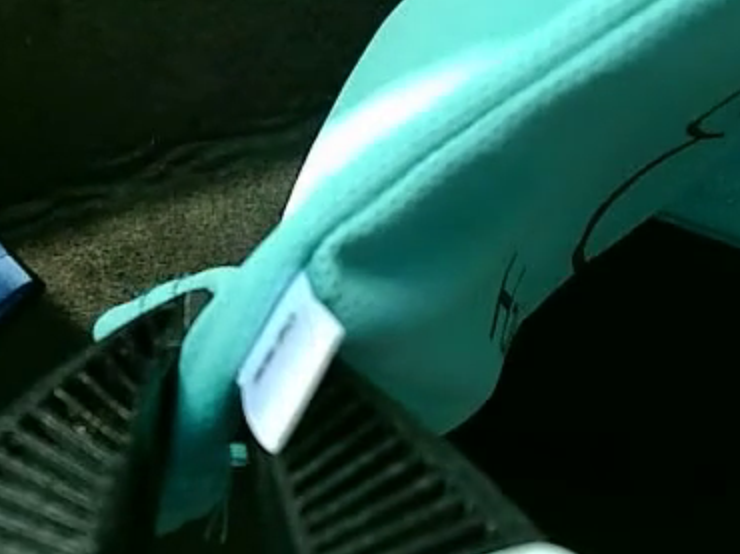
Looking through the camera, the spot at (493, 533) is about 3.6 in away.
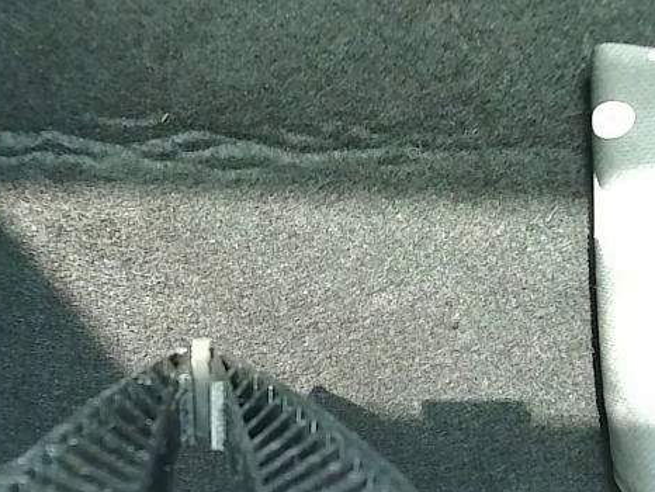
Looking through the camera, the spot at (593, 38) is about 7.7 in away.
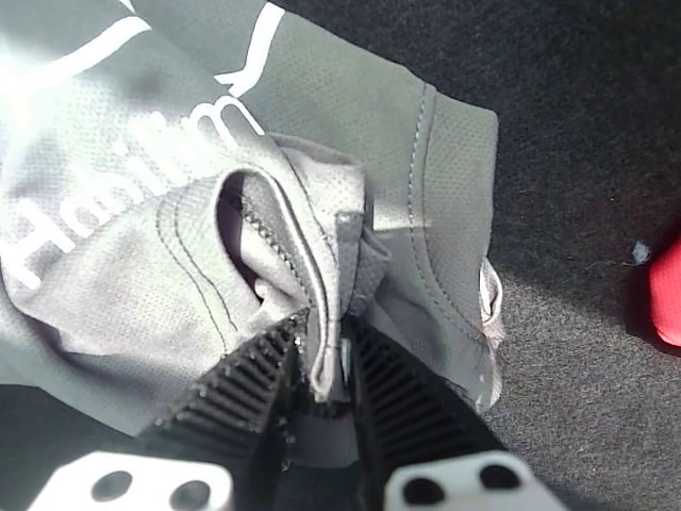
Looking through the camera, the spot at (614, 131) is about 6.0 in away.
